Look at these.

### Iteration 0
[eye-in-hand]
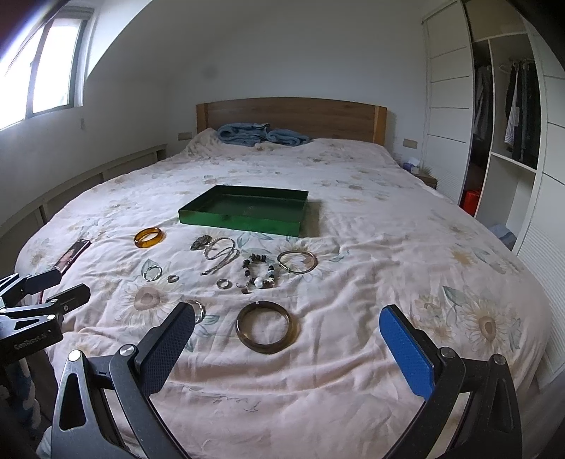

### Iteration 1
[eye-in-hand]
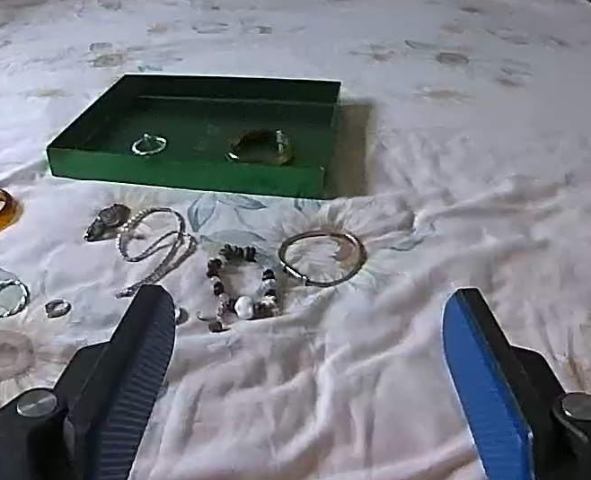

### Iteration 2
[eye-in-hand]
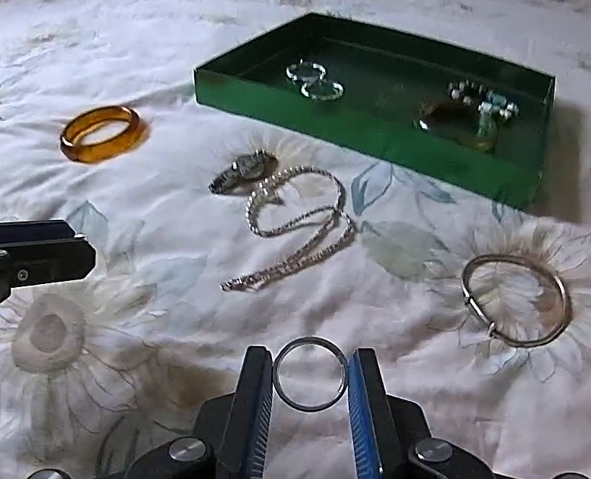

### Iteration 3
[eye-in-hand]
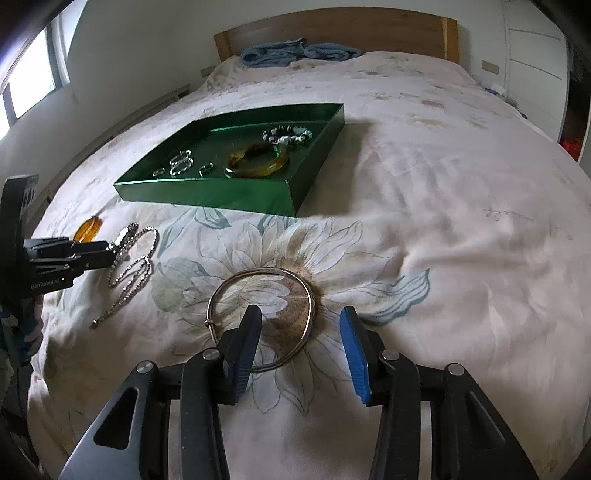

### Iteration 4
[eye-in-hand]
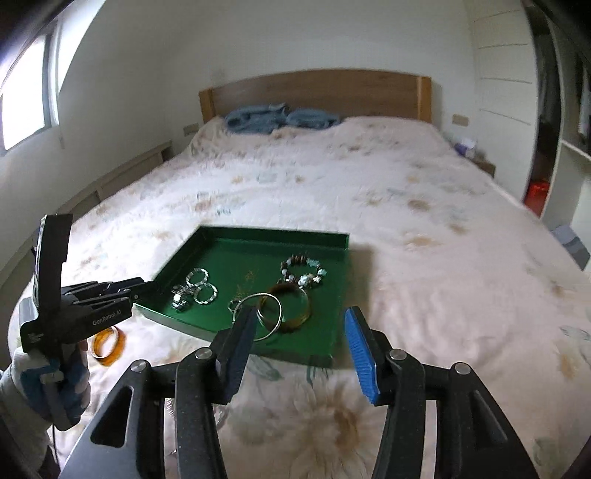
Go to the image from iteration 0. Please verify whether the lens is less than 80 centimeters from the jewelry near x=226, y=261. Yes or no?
yes
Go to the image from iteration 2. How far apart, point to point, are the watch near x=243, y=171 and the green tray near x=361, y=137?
9.2 centimeters
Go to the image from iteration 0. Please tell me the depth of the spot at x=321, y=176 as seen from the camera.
92.0 centimeters
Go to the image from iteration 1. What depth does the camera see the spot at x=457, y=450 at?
31.5 centimeters
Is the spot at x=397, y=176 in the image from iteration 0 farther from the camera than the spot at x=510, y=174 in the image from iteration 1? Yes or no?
yes
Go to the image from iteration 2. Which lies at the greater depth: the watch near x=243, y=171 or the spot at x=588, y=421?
the watch near x=243, y=171
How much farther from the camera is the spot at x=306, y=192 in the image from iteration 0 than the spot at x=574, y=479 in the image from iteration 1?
56.4 centimeters
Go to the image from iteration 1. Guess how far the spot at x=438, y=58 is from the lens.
82.2 centimeters
